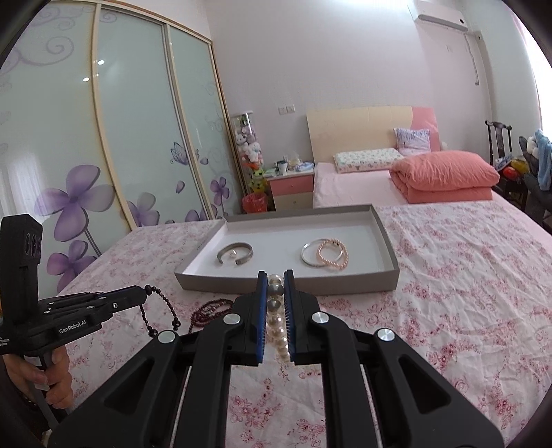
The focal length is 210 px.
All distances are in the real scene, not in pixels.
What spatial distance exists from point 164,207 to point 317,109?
5.773 feet

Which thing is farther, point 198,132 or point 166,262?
point 198,132

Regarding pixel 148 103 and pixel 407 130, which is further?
pixel 407 130

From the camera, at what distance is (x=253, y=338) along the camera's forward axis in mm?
70

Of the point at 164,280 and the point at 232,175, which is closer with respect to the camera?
the point at 164,280

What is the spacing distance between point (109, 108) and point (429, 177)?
1821 mm

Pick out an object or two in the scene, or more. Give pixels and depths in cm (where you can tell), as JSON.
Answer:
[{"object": "black strand", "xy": [159, 310]}, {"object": "grey tray", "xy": [310, 285], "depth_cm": 24.8}, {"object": "floral sheet", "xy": [449, 310], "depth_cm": 17.1}]

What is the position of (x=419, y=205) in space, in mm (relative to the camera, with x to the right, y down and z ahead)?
(330, -41, 409)

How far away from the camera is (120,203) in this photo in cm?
89.9

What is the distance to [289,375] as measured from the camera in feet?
0.547

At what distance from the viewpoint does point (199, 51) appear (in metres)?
1.574

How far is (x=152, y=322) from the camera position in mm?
254

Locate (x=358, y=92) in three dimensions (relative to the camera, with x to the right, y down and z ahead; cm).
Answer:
(86.8, -137.4, 180.0)

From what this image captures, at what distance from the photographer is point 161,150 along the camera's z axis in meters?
1.269

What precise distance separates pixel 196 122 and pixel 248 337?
196.2 centimetres

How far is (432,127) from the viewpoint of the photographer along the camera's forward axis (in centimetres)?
166.2

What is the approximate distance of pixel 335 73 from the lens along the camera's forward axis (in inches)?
69.22

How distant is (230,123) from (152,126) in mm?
1176
